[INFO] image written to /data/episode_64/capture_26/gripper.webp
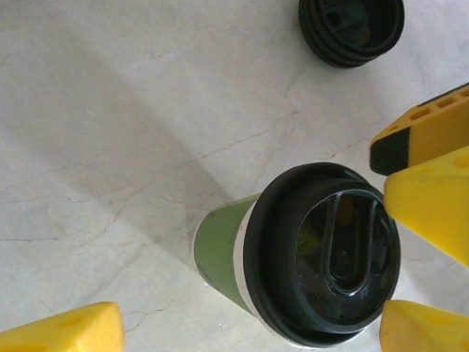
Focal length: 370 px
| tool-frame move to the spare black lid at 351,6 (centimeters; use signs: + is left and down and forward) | -9.3, -7.0, +29.2 |
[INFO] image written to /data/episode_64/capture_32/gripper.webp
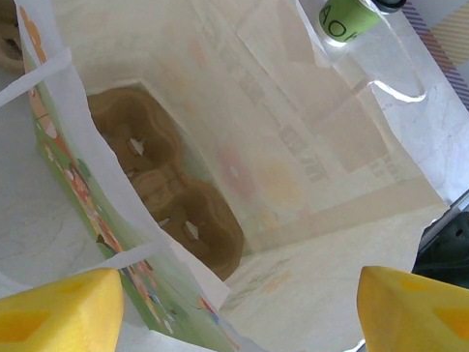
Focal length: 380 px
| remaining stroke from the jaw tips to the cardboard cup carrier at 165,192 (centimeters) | 23.7 |
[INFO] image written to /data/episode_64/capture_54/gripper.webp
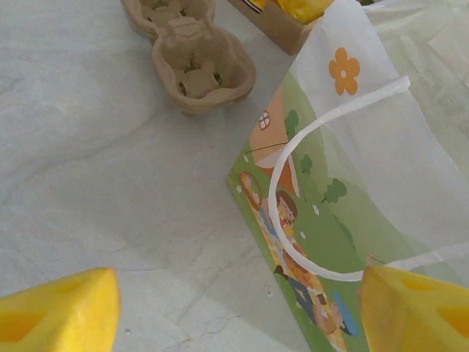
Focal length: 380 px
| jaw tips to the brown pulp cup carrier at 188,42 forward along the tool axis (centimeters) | 37.7 |
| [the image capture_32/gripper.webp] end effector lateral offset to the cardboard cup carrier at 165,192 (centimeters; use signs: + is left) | +6.8 |
